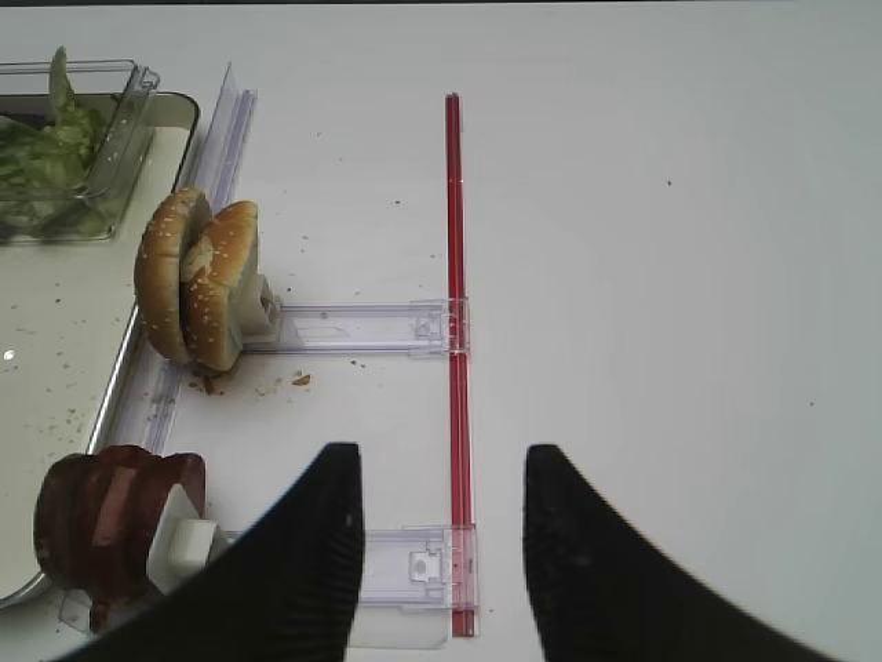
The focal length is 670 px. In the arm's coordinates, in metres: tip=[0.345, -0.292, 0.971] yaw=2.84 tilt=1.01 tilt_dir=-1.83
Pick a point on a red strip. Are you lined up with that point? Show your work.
Red strip: at (458, 359)
Spot straight below the gripper: (466, 658)
Gap right in the picture ≈ -0.002 m
Gap up in the picture ≈ 0.151 m
Picture right, in the arm's axes = (cos(yaw), sin(yaw)) = (cos(2.84), sin(2.84)) = (-0.955, 0.297)
Picture up, in the arm's axes = (-sin(yaw), cos(yaw)) = (-0.297, -0.955)
Move = gap right * picture right + gap up * picture up = -0.002 * (-0.955, 0.297) + 0.151 * (-0.297, -0.955) = (-0.043, -0.145) m
New position = tip + move = (0.345, -0.292) + (-0.043, -0.145) = (0.302, -0.437) m
Length of the move = sqrt((-0.043)^2 + (-0.145)^2) = 0.151 m
Lined up (within 0.02 m)? 0.151 >= 0.02, so no
